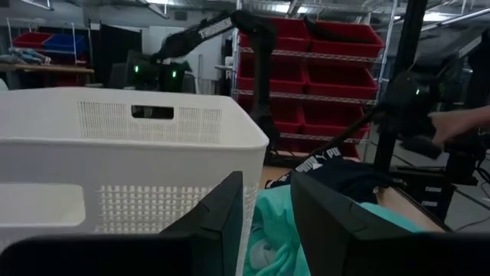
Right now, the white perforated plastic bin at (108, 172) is 9.5 cm from the gripper tips.
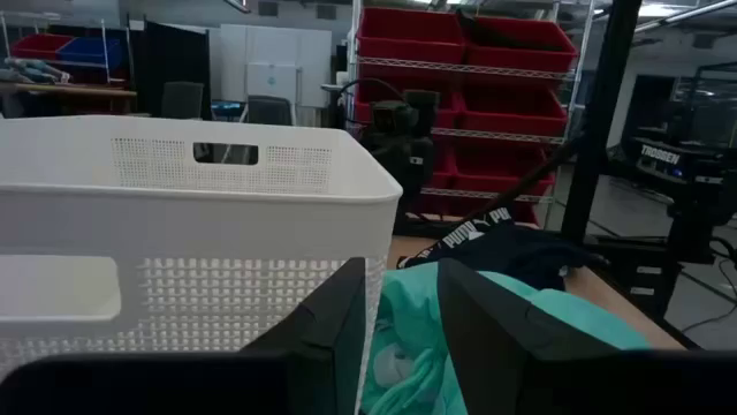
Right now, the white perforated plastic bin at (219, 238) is 7.8 cm from the gripper tips.
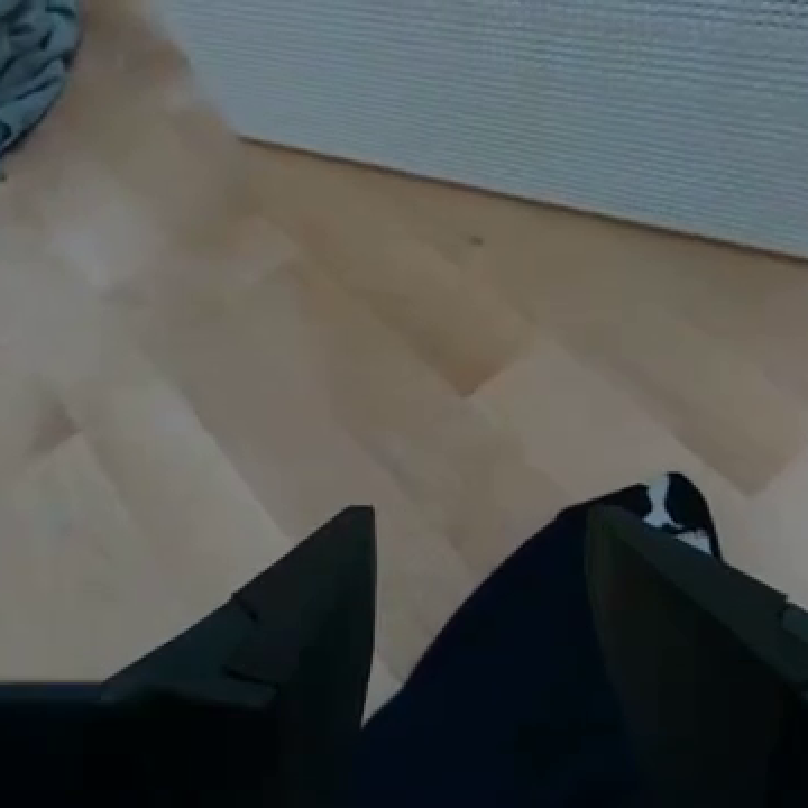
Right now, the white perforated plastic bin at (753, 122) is 20.2 cm from the gripper tips.
